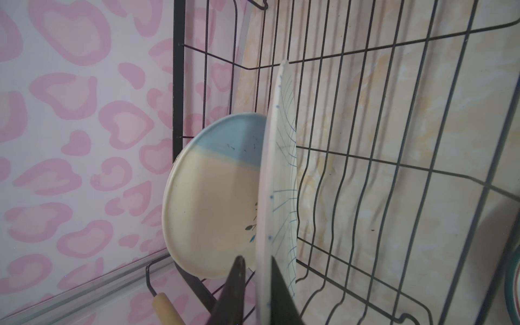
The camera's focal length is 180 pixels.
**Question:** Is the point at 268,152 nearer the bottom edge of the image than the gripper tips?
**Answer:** No.

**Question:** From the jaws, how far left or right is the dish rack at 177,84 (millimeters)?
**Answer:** Roughly 98 millimeters left for the dish rack at 177,84.

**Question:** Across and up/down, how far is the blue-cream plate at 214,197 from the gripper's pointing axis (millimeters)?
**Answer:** Aligning the claw with the blue-cream plate at 214,197 in the gripper's own frame takes 44 millimeters left and 46 millimeters down.

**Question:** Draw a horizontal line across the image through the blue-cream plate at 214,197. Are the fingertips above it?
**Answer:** No.

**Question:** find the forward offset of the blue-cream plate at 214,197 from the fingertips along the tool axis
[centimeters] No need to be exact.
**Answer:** 12 centimeters ahead.

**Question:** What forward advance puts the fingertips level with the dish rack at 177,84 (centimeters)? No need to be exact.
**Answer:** 20 centimeters forward.

